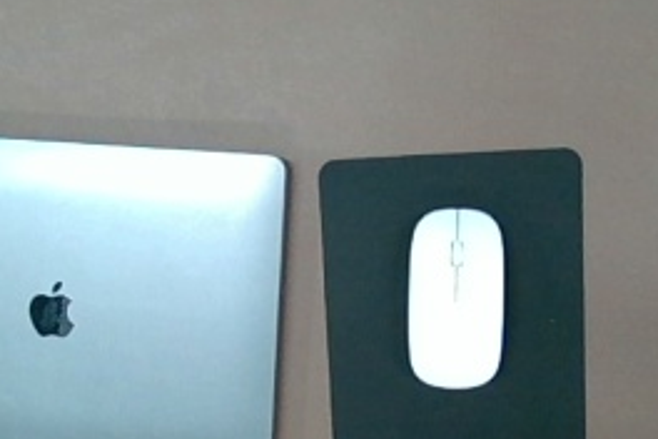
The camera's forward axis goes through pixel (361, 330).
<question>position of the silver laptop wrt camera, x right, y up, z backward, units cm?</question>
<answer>(-20.4, 1.9, -63.4)</answer>
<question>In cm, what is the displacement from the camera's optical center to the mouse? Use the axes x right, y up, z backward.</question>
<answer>(5.9, 5.2, -59.5)</answer>
